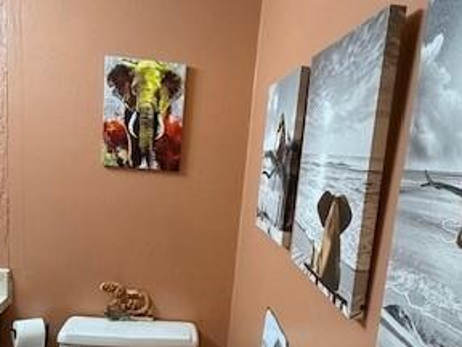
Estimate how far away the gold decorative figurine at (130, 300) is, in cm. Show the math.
Endpoints: (104, 307), (154, 307)
Actual size ≈ 21.3 cm
Apparent size = 154 - 104 = 50 px
Focal length ≈ 420 px
Depth = focal length × actual size / apparent size = 420 × 21.3 / 50 = 178.9 cm
